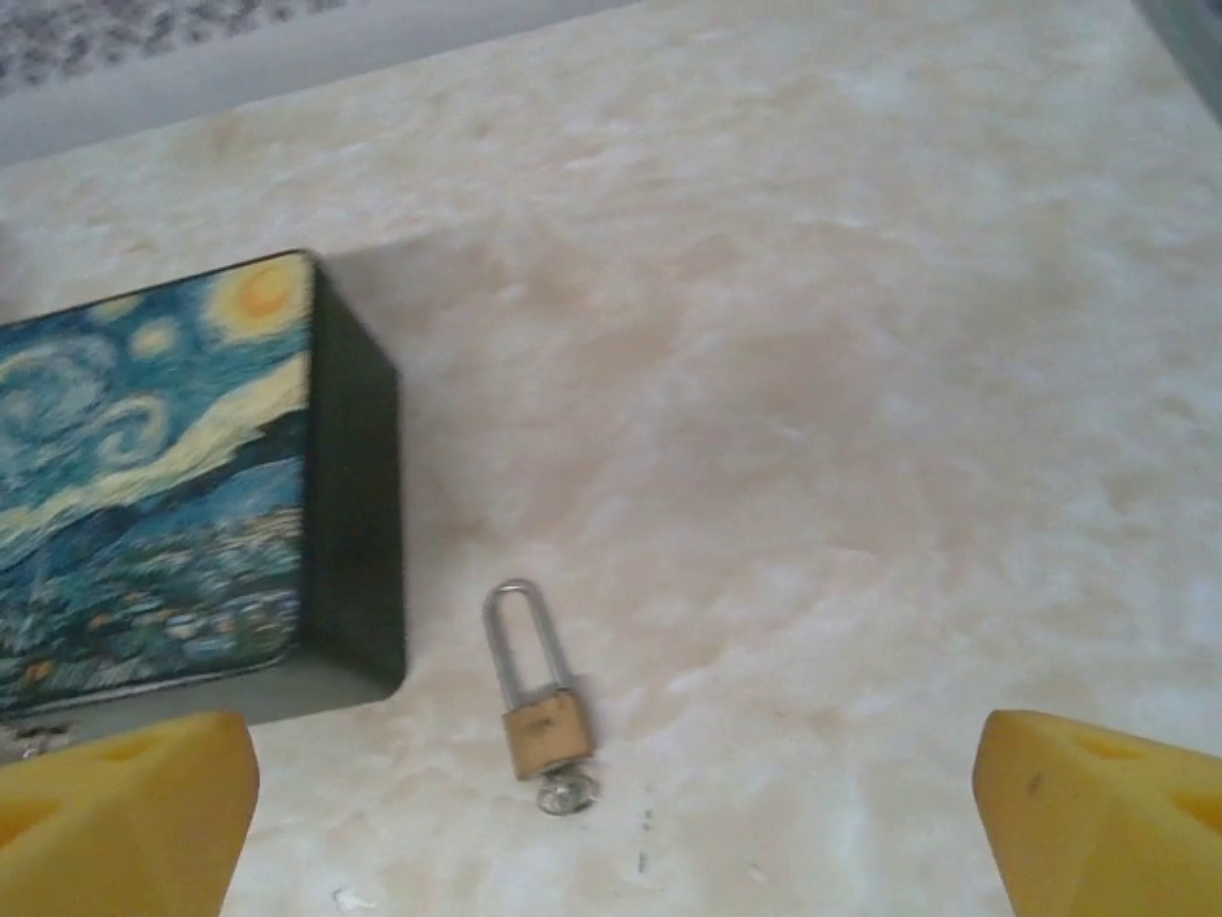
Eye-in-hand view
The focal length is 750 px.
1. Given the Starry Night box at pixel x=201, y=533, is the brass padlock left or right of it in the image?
right
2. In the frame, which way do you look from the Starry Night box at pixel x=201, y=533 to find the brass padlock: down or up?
down
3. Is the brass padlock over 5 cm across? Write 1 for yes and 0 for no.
0
